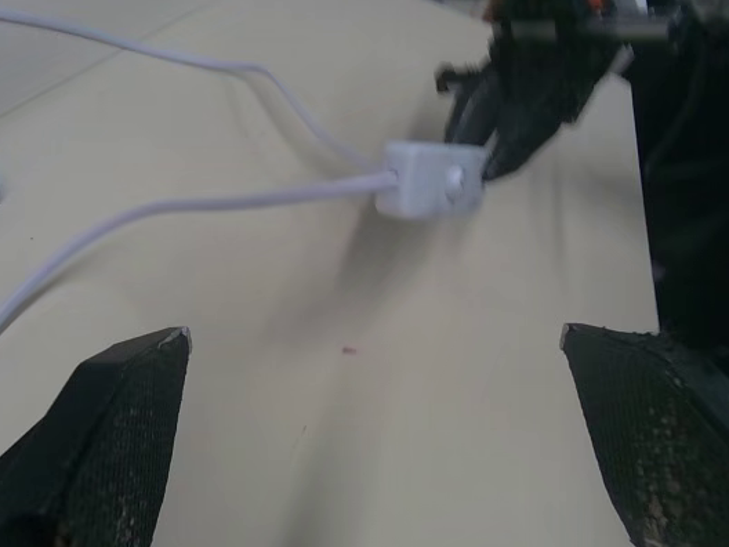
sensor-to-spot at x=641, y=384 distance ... 0.079 m.
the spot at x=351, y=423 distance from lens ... 0.217 m.
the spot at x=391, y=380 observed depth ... 0.238 m.
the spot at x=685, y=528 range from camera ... 0.069 m.
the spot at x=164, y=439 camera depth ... 0.084 m.
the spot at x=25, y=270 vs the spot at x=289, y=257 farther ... The spot at x=289, y=257.
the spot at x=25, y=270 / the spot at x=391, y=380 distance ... 0.161 m.
